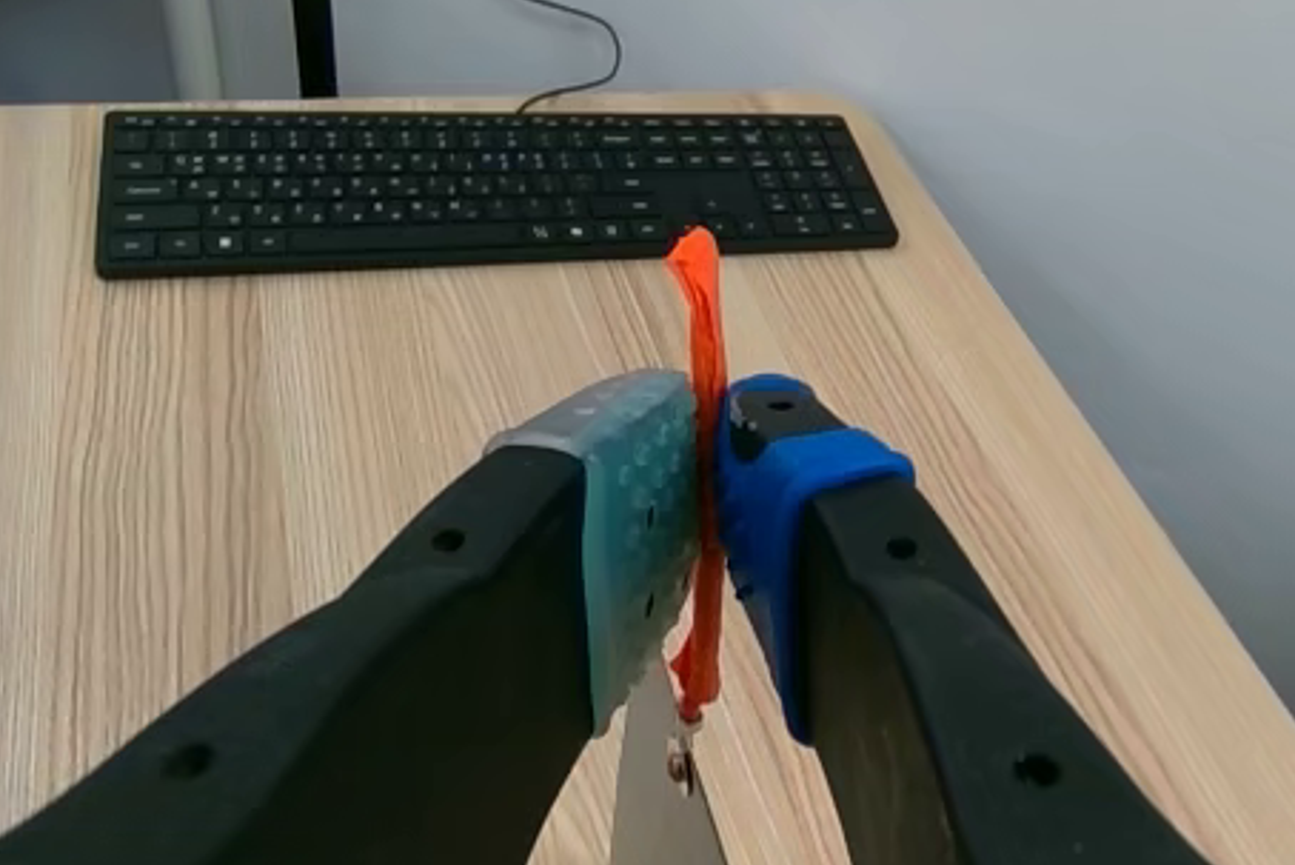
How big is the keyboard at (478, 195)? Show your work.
Real span: about 41.7 cm
Edges: (101, 195), (879, 195)
Apparent span = 879 - 101 = 778 px
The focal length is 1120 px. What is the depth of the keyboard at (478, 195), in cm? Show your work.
Distance from the camera = focal length * real span / apparent span = 1120 * 41.7 / 778 = 60.0 cm
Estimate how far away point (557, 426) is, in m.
0.107
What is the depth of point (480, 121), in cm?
64.3
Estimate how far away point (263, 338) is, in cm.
52.2
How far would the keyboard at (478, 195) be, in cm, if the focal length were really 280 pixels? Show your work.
Distance from the camera = focal length * real span / apparent span = 280 * 41.7 / 778 = 15.0 cm
